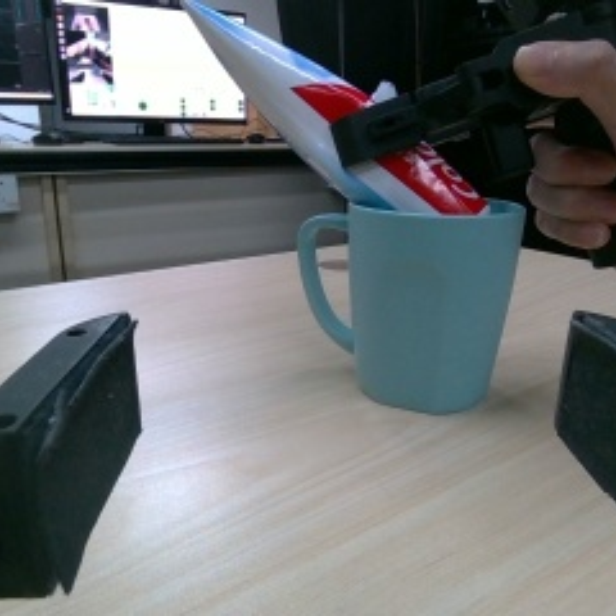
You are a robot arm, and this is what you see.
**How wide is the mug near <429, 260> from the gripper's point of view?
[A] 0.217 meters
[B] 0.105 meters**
[B]

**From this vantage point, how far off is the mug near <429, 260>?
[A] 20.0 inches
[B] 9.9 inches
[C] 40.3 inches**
[B]

